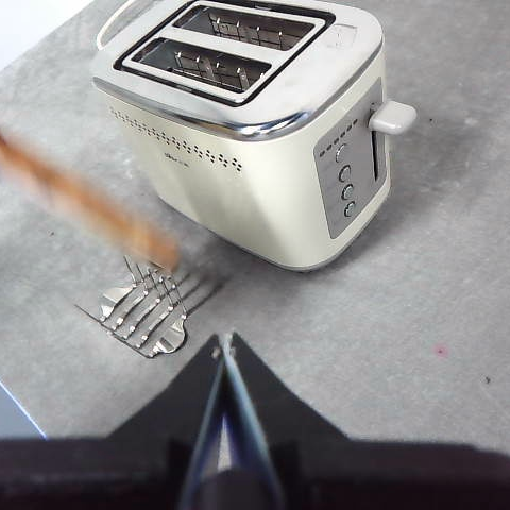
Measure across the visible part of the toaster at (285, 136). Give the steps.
True size ≈ 23.5 cm
Endpoints: (125, 136), (388, 136)
Size in pixels = 388 - 125 = 263 px
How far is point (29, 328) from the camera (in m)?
0.51
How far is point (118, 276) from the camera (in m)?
0.52
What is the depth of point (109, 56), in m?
0.43
